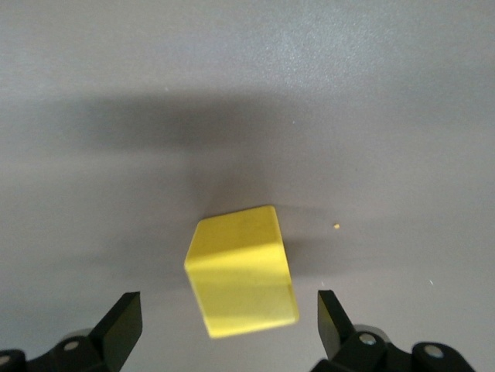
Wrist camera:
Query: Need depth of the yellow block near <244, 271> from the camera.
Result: approximately 0.15 m
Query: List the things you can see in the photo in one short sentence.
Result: A yellow block and a tiny yellow speck lie on a grey surface, with two black gripper fingers at the bottom edge.
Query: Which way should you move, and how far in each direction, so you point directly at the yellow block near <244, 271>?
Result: 0.01 m right / 0.02 m up
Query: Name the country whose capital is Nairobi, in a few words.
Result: Kenya
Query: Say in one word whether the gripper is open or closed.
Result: Open
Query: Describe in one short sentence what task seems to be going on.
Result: The gripper seems to be getting ready to pick up a yellow block.
